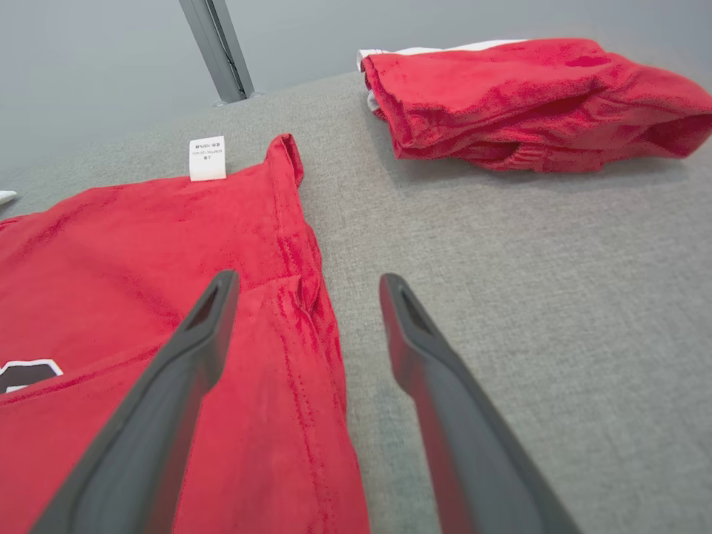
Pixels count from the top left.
> Would you say the spot at (570, 171) or the spot at (295, 383) is farther from the camera?
spot at (570, 171)
> What distance separates the spot at (110, 119) from the camera in metres? No need to be exact. Number only.
0.61
> Please report the distance between the lens and the spot at (88, 174). [metres] No need to be exact. Number only.
0.30
> Compute the depth of the spot at (616, 254) in camera coordinates. [metres] No need to be exact. Number only.
0.18
> Is the gap between the camera and the spot at (605, 243) smaller than 0.093 metres?
no
> How far into the scene is the spot at (642, 213), counting from the camera in metres? No need to be exact. Number only.
0.19
> Quick check: how far is the spot at (616, 254) from the spot at (88, 174) in metres? No need to be exact. Number only.
0.39
